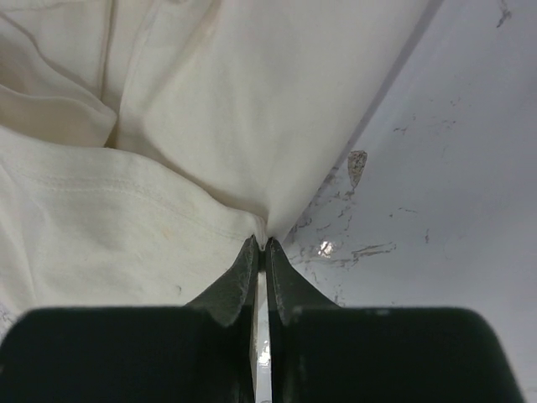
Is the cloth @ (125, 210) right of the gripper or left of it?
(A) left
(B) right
A
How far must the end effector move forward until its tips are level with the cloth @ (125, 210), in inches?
0.7 in.
